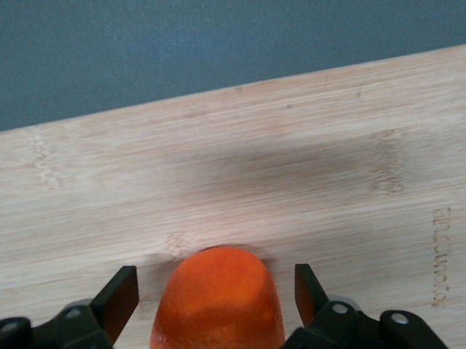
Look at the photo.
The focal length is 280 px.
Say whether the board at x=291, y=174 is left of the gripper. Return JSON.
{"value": false}
